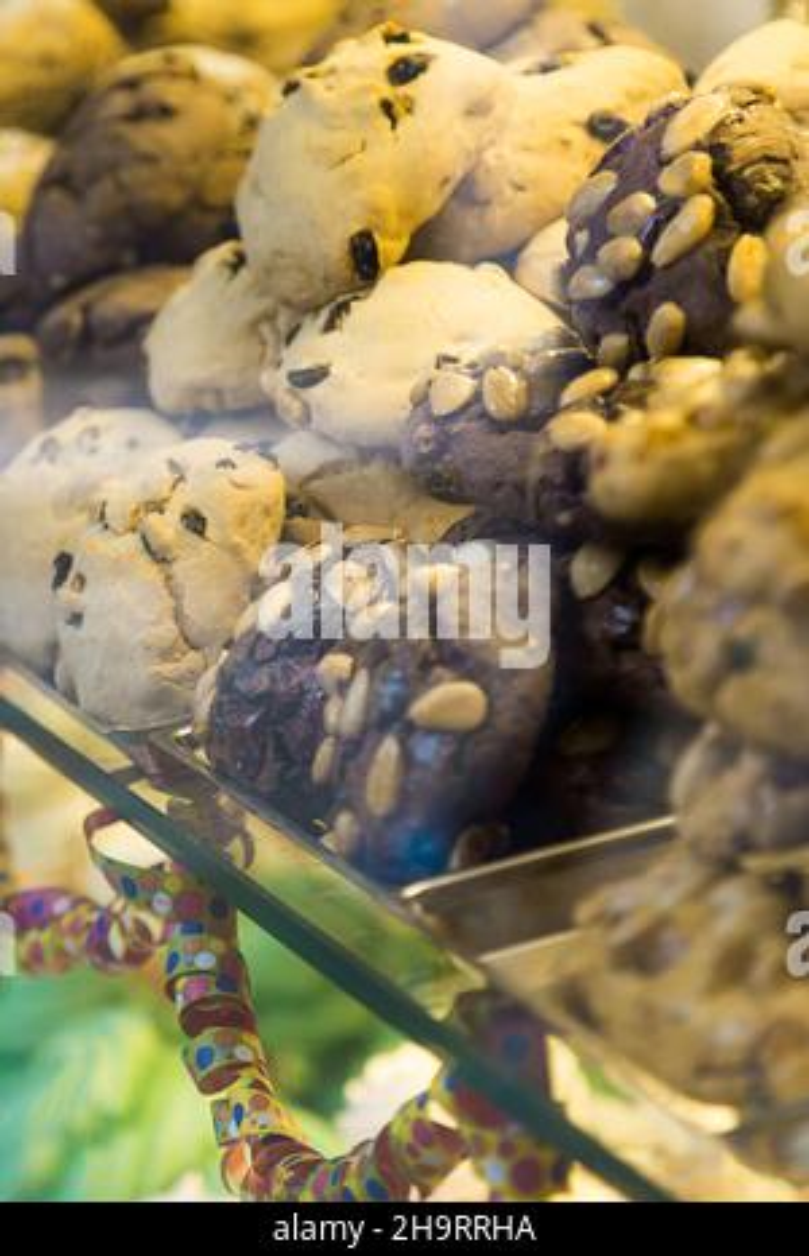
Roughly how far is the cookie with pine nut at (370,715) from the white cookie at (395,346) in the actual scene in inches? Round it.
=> approximately 6 in
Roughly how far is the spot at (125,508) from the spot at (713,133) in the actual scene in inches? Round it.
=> approximately 9 in
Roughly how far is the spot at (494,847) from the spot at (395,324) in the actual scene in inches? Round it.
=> approximately 8 in
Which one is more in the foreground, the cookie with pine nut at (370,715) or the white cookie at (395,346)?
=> the cookie with pine nut
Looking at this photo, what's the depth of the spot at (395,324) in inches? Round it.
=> approximately 37 in
